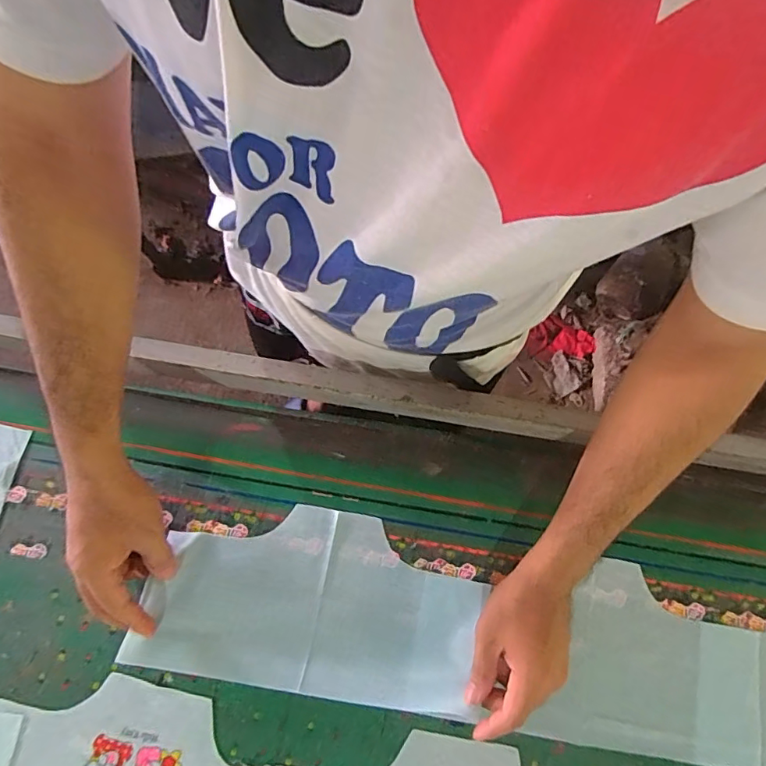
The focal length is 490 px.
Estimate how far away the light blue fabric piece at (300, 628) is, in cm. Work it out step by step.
Endpoints: (117, 656), (477, 718)
Actual size: about 34.7 cm
Apparent size = sqrt((477 - 117)^2 + (718 - 656)^2) = 365 px
Distance from the camera = focal length * actual size / apparent size = 490 * 34.7 / 365 = 46.6 cm
